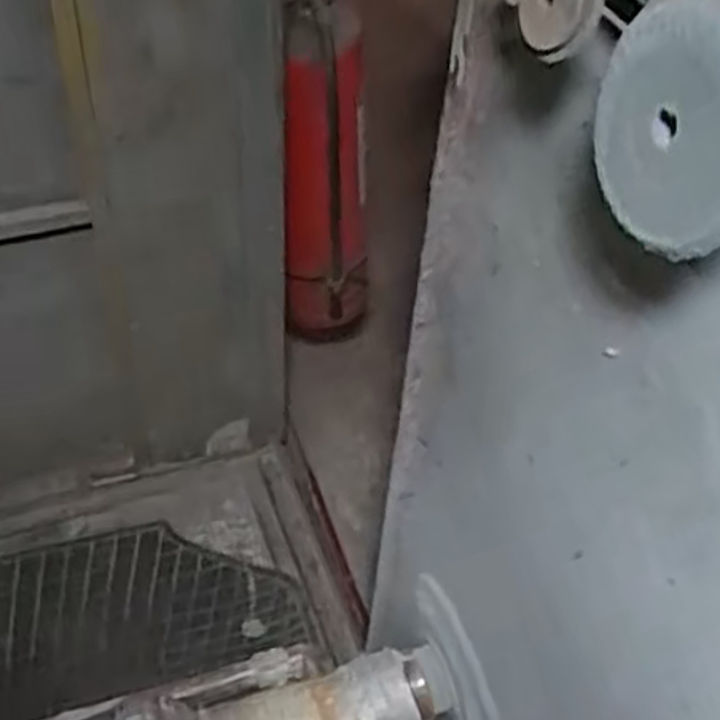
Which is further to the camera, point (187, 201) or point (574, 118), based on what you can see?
point (187, 201)

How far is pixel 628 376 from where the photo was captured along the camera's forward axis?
61.0cm

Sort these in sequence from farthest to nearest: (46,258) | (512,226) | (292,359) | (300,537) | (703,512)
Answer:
(292,359), (300,537), (46,258), (512,226), (703,512)

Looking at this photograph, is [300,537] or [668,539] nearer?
[668,539]

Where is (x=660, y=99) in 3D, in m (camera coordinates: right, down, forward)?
(0.135, -0.116, 0.433)

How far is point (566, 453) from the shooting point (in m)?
0.71

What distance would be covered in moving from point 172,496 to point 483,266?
1.00 metres

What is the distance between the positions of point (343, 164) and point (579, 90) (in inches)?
34.73

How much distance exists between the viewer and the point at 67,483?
1.58 metres

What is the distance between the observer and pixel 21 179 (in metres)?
1.39

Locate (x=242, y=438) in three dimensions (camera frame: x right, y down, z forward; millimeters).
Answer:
(-202, 137, 1645)

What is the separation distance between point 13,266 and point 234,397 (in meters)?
0.48

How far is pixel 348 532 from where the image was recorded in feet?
5.33

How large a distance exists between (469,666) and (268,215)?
1.00 m

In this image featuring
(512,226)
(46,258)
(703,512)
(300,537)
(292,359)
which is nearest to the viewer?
(703,512)

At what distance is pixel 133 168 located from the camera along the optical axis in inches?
56.33

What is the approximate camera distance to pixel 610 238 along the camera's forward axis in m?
0.61

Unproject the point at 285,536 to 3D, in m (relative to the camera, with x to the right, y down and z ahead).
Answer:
(-0.124, 0.295, 1.588)

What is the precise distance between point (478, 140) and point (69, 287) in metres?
0.93

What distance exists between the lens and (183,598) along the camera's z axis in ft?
4.82

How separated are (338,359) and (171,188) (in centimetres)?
64.1

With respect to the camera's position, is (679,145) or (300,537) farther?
(300,537)

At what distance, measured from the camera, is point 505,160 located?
67.4 centimetres
